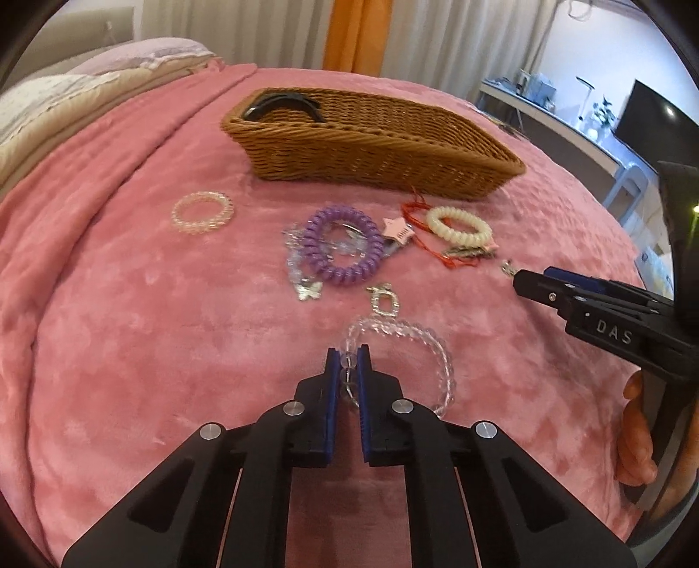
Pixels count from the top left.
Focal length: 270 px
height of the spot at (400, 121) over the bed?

The spot at (400, 121) is 29 millimeters above the bed.

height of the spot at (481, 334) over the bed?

The spot at (481, 334) is 0 millimeters above the bed.

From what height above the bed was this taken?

The camera is 114 millimeters above the bed.

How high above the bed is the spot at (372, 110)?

Relative to the bed, the height of the spot at (372, 110) is 37 millimeters.

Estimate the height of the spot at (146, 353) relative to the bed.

Measured up from the bed, the spot at (146, 353) is at 0 millimeters.

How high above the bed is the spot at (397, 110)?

Measured up from the bed, the spot at (397, 110) is at 43 millimeters.

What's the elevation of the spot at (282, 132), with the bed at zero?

The spot at (282, 132) is 52 millimeters above the bed.

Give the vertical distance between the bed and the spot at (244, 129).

Relative to the bed, the height of the spot at (244, 129) is 53 millimeters.

